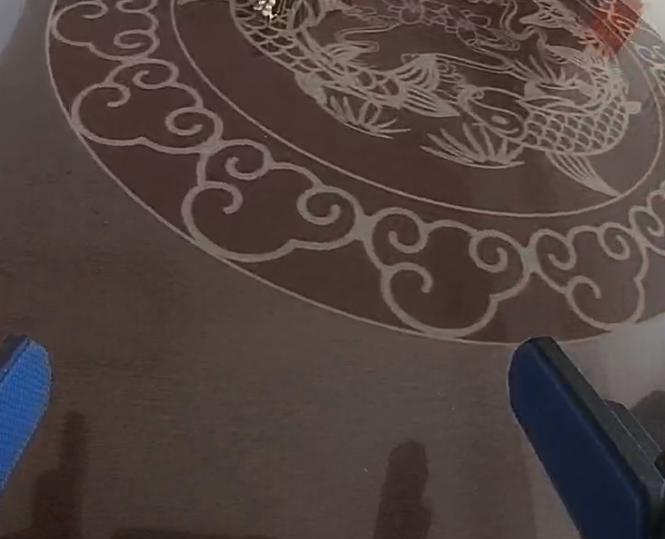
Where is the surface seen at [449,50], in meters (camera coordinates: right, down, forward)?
(0.048, -0.086, 0.208)

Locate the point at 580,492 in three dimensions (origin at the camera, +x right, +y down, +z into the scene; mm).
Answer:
(41, 38, 81)

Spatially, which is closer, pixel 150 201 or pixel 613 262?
pixel 150 201

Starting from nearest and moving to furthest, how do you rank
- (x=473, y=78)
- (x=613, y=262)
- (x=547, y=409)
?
(x=547, y=409)
(x=613, y=262)
(x=473, y=78)

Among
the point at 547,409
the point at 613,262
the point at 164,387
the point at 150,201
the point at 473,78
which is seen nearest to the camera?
the point at 547,409

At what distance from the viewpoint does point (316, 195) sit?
6.16 inches

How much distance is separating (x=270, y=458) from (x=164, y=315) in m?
0.042

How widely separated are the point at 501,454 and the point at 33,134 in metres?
0.157

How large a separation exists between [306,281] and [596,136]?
135mm

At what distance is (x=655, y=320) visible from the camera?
156 millimetres

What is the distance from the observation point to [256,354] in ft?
0.422

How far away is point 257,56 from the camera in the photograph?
7.25 inches

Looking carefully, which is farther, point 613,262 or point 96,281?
point 613,262

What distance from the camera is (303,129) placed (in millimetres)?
169

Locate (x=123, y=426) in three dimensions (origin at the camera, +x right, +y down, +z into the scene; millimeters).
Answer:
(-44, 36, 113)

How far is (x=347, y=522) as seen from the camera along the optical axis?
0.112 m

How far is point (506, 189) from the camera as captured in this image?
17.2 centimetres

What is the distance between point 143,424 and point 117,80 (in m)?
0.113

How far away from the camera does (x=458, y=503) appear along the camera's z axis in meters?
0.118

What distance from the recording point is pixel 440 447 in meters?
0.125

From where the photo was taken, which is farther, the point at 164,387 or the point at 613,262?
the point at 613,262

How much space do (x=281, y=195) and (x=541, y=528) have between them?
0.112 metres

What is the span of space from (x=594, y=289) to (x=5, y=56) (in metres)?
0.211
